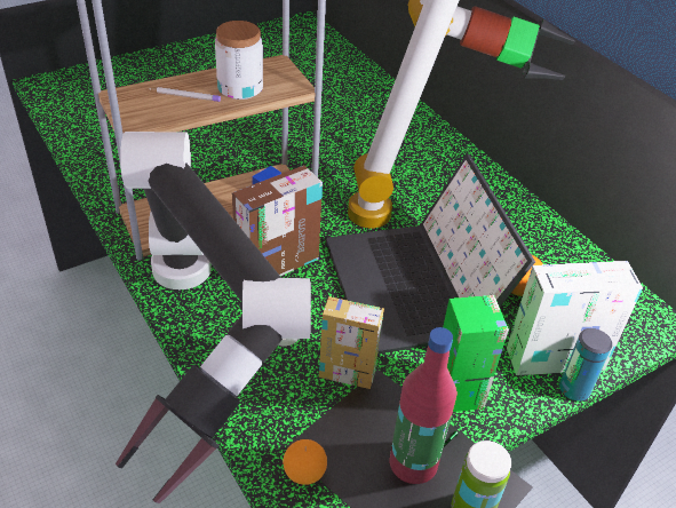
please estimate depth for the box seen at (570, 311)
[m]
Roughly 1.25 m from the viewpoint.

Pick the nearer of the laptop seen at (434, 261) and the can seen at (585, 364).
That would be the can.

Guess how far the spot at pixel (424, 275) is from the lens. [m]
Estimated at 1.50 m.

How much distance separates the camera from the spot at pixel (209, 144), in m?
It's 1.80 m away.

